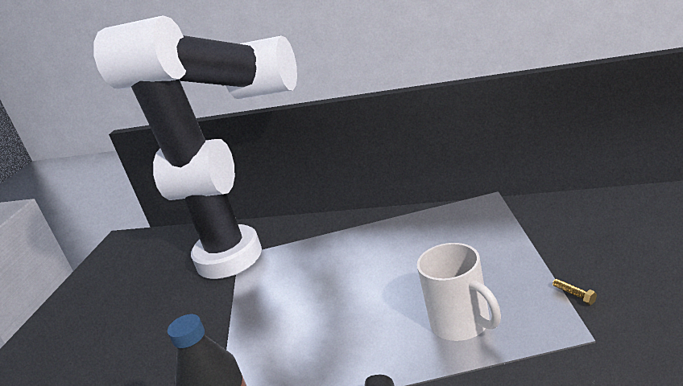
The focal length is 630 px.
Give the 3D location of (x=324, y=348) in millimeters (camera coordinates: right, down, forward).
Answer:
(-21, 191, 779)

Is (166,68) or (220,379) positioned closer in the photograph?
(220,379)

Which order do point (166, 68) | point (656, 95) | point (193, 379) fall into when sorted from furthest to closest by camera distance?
point (656, 95)
point (166, 68)
point (193, 379)

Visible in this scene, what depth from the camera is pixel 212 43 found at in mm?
885

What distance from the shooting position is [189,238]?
43.92 inches

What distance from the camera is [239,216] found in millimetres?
1287

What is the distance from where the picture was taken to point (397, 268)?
88.8cm

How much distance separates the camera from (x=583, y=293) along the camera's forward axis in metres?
0.738

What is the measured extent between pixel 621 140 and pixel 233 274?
0.656 m

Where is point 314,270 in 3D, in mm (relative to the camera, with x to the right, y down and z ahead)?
(-40, 114, 931)

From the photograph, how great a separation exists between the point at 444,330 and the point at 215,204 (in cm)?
39.3

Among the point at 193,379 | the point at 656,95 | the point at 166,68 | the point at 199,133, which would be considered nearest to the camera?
the point at 193,379

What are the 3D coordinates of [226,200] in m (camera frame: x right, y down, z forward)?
(-0.173, 0.012, 0.959)

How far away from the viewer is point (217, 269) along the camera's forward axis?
3.148ft

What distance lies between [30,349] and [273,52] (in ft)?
1.846

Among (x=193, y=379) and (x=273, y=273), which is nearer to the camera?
(x=193, y=379)

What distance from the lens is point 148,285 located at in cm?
101.2

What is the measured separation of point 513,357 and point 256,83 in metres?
0.523

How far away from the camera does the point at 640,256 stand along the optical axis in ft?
2.601

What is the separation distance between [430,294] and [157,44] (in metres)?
0.454

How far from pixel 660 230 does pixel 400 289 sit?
34.7cm

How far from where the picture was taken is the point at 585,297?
73.0 centimetres

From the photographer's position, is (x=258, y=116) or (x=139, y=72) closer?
(x=139, y=72)
